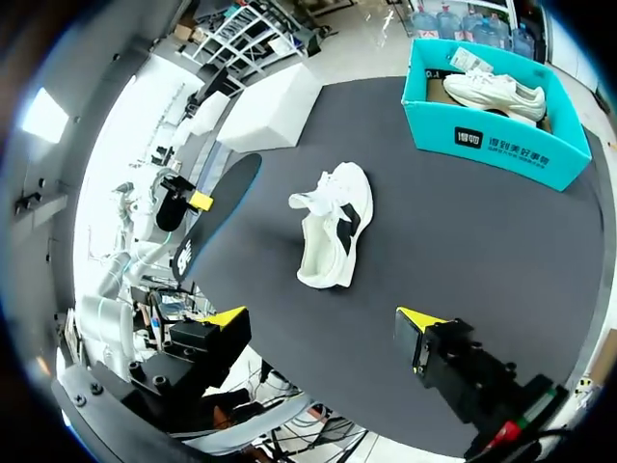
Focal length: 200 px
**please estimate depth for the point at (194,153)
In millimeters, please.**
1327 millimeters.

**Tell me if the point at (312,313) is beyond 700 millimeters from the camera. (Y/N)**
N.

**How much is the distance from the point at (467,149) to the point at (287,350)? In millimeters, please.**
656 millimeters.

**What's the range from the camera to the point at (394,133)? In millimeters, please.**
445 millimeters.

